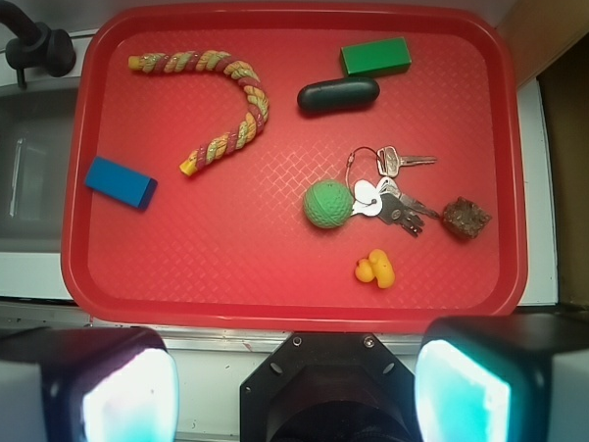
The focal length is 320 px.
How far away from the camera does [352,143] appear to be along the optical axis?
0.983 feet

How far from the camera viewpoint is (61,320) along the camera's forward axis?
0.285 m

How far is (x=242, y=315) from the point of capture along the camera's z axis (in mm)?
271

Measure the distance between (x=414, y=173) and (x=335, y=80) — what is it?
0.109m

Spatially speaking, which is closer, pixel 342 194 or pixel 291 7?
pixel 342 194

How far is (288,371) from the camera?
0.860ft

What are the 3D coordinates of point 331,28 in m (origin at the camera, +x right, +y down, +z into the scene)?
(0.037, -0.190, 0.317)

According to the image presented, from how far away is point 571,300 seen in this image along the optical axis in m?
0.276

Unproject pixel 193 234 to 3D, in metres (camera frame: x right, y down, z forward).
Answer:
(-0.091, 0.012, 0.289)

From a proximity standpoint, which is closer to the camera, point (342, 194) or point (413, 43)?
point (342, 194)

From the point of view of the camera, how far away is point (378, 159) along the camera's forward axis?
29.6 cm

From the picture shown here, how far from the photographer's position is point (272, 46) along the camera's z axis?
12.38 inches

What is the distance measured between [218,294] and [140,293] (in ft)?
0.234

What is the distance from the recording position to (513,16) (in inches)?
11.39

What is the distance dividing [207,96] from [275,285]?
0.189 metres

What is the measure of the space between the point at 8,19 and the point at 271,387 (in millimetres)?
386

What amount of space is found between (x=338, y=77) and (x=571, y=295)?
0.295m

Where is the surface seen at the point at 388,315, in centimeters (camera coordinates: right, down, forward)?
(8.0, 8.0, 27.3)

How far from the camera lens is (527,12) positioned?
0.268m

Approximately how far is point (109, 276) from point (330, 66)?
0.942 ft
